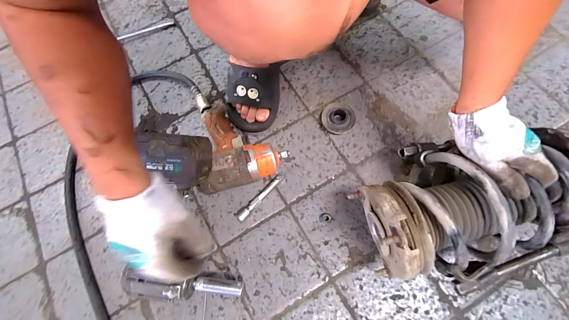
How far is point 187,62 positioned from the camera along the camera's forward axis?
665mm

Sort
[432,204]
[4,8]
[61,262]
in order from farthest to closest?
1. [61,262]
2. [432,204]
3. [4,8]

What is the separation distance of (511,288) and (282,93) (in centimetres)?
57.1

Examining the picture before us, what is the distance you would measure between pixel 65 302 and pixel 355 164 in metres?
0.63

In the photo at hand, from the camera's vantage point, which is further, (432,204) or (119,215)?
(432,204)

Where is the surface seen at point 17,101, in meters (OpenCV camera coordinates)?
(-0.656, -0.144, 0.648)

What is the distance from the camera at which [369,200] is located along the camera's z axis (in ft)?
1.39

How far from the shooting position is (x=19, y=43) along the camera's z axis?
267 mm

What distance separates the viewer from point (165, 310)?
0.48 meters

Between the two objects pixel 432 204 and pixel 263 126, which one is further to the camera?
pixel 263 126

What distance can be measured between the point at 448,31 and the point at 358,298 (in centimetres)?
65.6

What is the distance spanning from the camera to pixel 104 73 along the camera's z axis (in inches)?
11.79

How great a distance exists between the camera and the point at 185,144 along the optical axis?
396 millimetres

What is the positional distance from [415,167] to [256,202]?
297mm

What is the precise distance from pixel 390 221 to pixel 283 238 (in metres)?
0.22

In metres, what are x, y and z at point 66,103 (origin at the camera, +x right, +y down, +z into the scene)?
(-0.225, -0.058, 0.273)

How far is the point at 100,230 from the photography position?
539 mm

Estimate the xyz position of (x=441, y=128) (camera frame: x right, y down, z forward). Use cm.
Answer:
(33.5, -6.7, 56.6)

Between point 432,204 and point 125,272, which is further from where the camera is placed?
point 125,272

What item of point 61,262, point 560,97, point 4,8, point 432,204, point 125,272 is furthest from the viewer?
point 560,97

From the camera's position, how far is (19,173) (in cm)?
59.4

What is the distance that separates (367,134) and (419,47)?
281 millimetres

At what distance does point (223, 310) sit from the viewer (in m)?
0.47
